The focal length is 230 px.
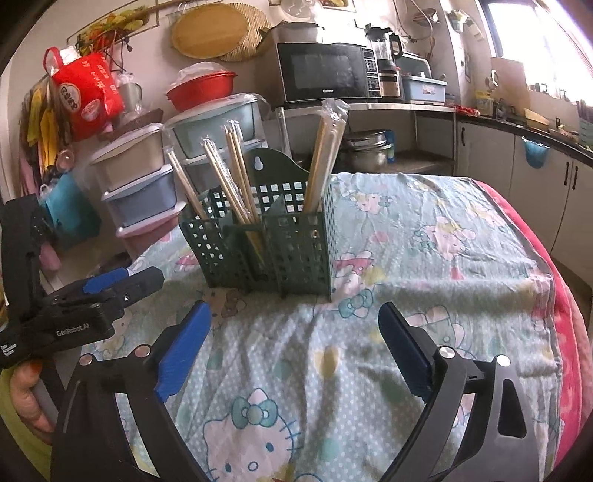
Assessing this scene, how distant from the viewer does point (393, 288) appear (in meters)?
0.230

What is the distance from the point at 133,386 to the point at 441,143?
170.9 cm

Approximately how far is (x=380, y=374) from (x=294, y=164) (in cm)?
23.2

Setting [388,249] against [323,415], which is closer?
[323,415]

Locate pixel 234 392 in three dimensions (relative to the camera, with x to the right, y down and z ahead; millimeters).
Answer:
(-53, 131, 166)

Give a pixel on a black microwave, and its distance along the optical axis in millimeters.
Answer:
[326, 72], 696 millimeters

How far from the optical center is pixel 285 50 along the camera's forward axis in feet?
1.965

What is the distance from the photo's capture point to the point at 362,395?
148 mm

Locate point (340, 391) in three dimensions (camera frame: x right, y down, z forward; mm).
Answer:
(38, 120, 155)

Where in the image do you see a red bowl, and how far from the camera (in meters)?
(202, 91), 0.620 meters

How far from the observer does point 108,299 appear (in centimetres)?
10.2

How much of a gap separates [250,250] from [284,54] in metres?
0.775

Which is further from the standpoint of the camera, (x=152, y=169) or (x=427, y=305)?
(x=152, y=169)

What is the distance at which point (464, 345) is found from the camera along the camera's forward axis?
155 millimetres

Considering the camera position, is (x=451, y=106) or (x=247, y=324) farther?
(x=451, y=106)

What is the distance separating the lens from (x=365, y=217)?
0.385m

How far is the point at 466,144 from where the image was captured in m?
1.019

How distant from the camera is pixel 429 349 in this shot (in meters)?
0.068

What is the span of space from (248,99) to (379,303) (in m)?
0.745
